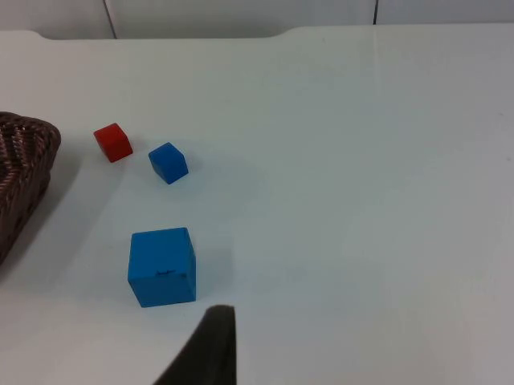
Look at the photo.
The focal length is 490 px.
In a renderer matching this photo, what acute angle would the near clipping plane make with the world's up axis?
Approx. 48°
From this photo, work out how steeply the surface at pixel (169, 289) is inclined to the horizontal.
Approx. 90°
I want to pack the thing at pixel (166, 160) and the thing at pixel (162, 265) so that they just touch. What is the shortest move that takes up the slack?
Approx. 10.3 centimeters
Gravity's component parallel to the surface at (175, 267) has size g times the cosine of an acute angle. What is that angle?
Approx. 88°
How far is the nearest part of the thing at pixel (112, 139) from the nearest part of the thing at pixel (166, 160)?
Approx. 4.5 centimeters
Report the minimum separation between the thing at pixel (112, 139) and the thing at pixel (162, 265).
Approx. 15.8 centimeters
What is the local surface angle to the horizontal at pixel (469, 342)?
Approx. 0°
